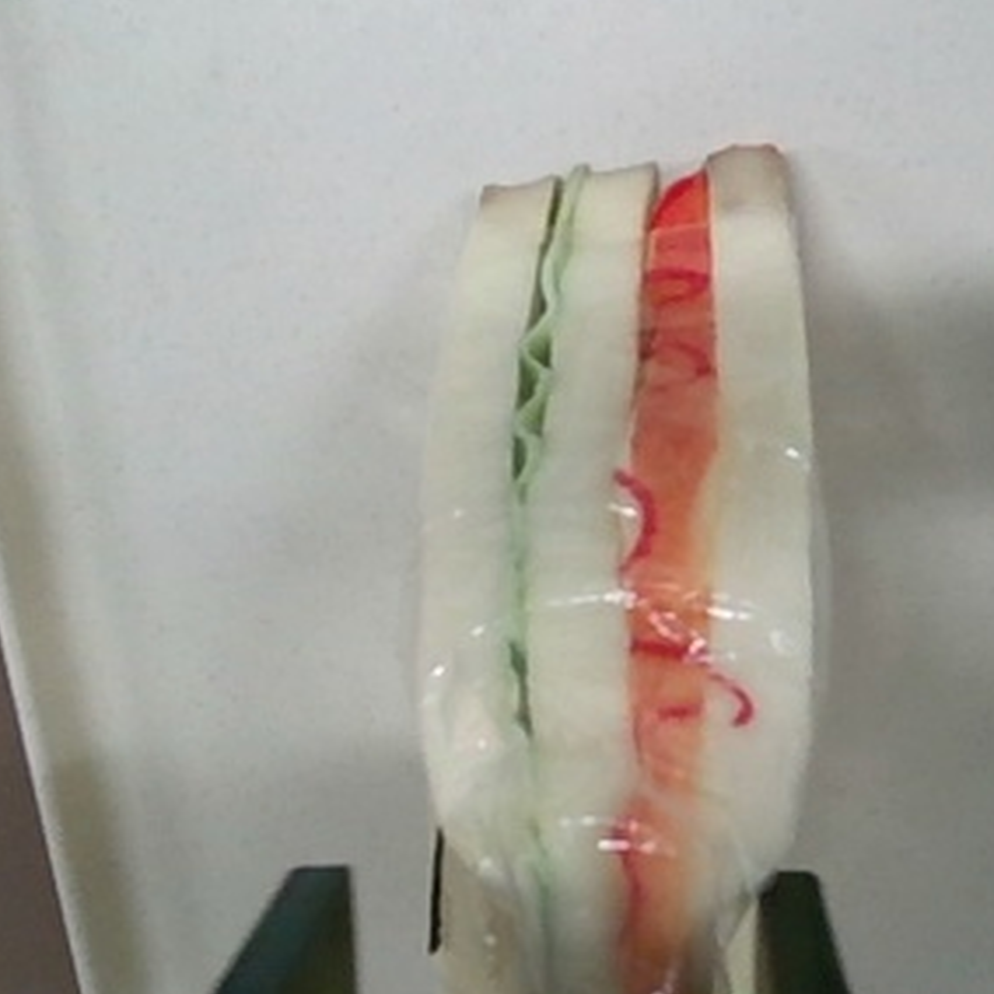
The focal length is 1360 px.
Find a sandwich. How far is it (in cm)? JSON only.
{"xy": [610, 656], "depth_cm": 15.2}
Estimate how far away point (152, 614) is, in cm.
23.4
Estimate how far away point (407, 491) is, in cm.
22.4
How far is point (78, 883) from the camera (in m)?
0.241
